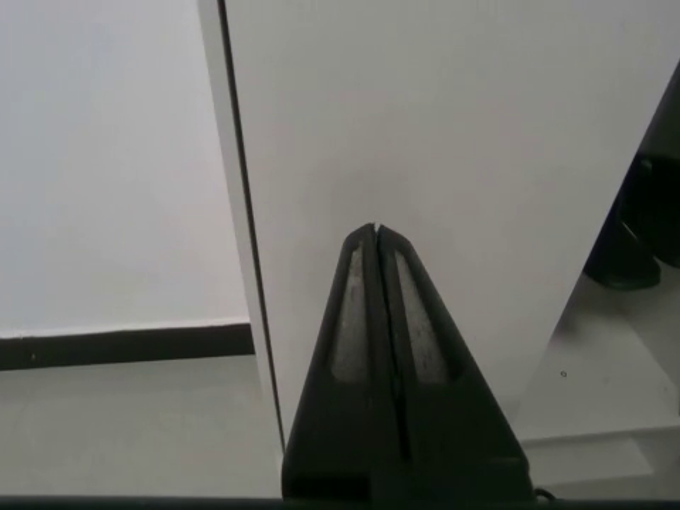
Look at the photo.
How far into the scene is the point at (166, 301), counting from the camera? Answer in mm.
712 mm
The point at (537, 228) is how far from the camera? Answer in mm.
326 mm
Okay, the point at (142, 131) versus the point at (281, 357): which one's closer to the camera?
the point at (281, 357)
